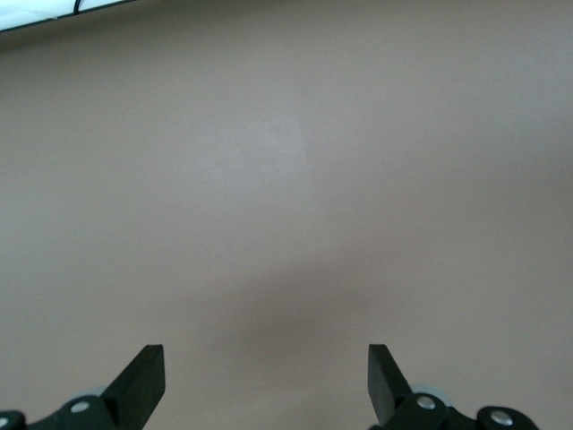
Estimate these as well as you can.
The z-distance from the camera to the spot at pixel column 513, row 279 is 608 mm.
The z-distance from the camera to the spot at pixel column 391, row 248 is 599 mm.
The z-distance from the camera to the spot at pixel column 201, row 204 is 584 mm.
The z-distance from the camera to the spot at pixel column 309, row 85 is 577 mm.
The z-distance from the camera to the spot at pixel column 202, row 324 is 597 mm.
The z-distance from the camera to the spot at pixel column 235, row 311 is 597 mm.
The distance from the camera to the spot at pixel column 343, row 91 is 579 mm.
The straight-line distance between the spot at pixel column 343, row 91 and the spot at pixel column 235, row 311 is 414 mm.
